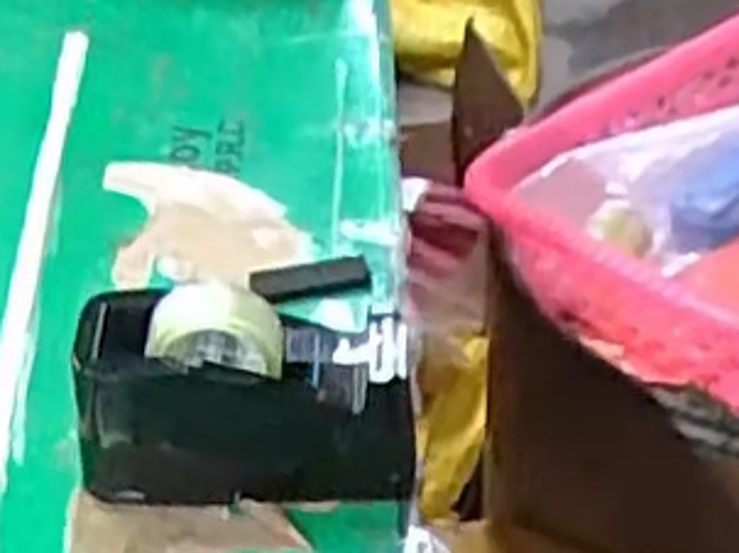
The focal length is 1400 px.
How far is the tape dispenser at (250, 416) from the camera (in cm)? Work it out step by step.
Edges: (74, 399), (413, 399)
True size ≈ 11.6 cm
Size in the image = 413 - 74 = 339 px
Distance = focal length * true size / size in the image = 1400 * 11.6 / 339 = 47.9 cm
